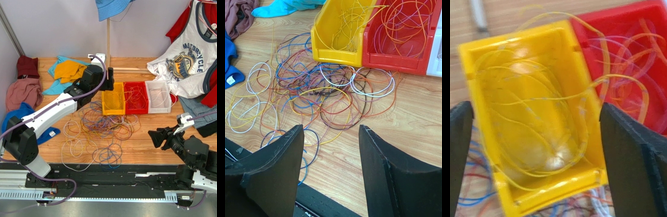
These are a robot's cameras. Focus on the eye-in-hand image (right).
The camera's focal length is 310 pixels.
Can I get the width of the yellow bin at (533, 134)?
12.1 cm
Length of the yellow bin at (533, 134)?
17.7 cm
Work out how far the yellow bin at (533, 134) is from the camera's viewpoint.
36.2 cm
